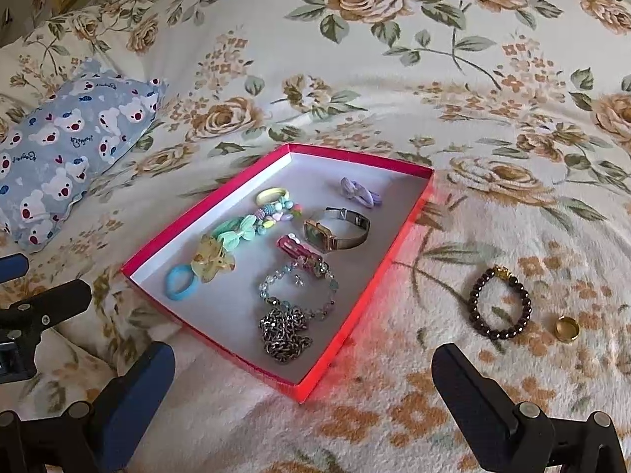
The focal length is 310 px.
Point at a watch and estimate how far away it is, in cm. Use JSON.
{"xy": [321, 238], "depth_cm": 28.2}
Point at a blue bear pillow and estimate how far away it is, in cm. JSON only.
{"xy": [62, 145], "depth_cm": 49.1}
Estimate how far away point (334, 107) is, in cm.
55.5
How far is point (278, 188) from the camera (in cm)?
37.7
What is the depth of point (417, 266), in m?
0.254
